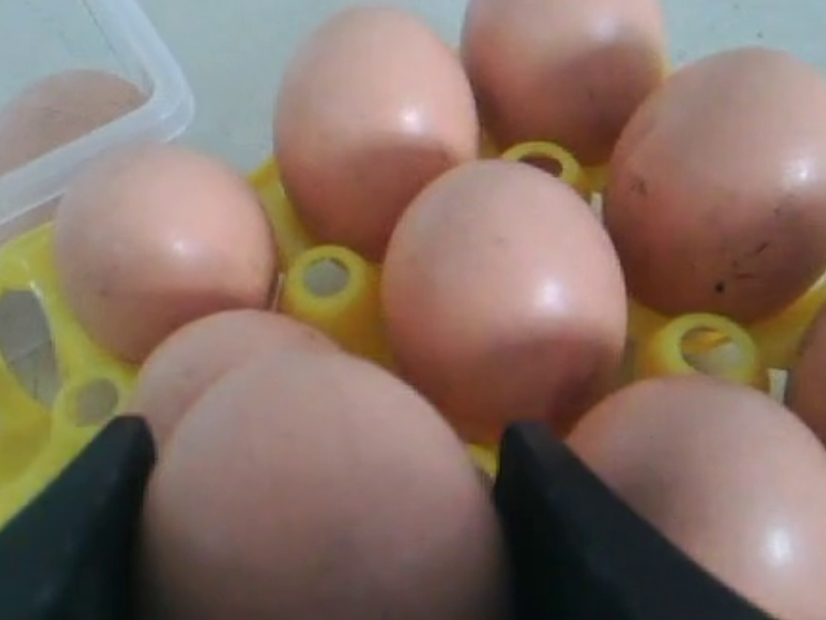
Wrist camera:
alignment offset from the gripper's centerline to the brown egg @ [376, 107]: Right 1.0cm, up 3.3cm.
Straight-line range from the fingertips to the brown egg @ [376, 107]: 8.0cm.
